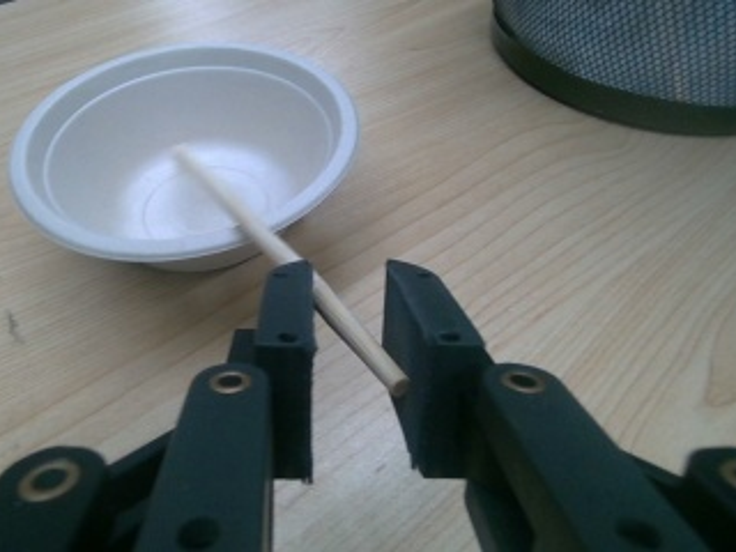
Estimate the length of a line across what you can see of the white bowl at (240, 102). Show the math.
Actual size ≈ 12.2 cm
Edge pixels: (12, 157), (353, 157)
Size in the image = 353 − 12 = 341 px
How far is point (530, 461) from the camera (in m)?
0.058
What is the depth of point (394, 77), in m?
0.291
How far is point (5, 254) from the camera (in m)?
0.213
